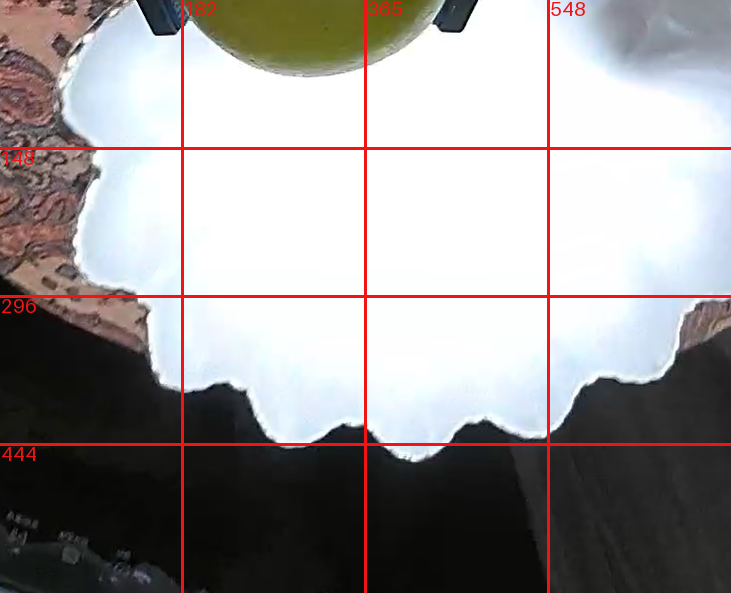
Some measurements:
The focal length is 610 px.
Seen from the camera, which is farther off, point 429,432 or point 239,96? Given point 429,432 and point 239,96, the farther one from the lens is point 429,432.
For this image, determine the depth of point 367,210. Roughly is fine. Judging by eye, point 367,210 is 0.26 m from the camera.
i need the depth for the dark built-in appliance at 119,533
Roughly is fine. From where the picture was taken, the dark built-in appliance at 119,533 is about 0.29 m away.
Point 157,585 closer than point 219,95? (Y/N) N
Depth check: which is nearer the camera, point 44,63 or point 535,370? When point 44,63 and point 535,370 are compared by distance to the camera, the closer is point 44,63.
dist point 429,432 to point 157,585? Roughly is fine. As the crow flies, point 429,432 to point 157,585 is 0.17 m.
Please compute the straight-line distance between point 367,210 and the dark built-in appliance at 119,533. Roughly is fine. Measured point to point, point 367,210 and the dark built-in appliance at 119,533 are 0.21 m apart.
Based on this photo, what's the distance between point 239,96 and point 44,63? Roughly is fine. Measured in 3D, the distance from point 239,96 to point 44,63 is 0.08 m.
